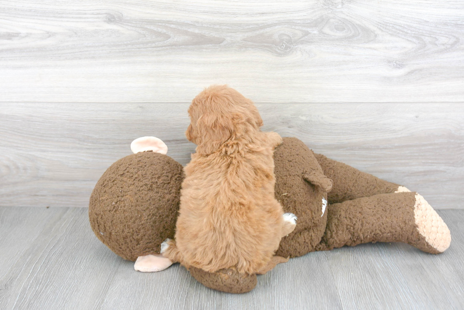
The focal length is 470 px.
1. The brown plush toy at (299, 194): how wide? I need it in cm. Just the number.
24.9
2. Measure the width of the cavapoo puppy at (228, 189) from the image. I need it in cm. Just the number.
13.3
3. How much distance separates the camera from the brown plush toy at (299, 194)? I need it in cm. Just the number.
73.0
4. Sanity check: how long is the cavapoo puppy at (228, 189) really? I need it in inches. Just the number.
10.3
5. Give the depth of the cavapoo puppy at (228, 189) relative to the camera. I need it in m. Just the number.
0.654
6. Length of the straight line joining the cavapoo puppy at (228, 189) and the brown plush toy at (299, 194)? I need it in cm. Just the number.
13.5
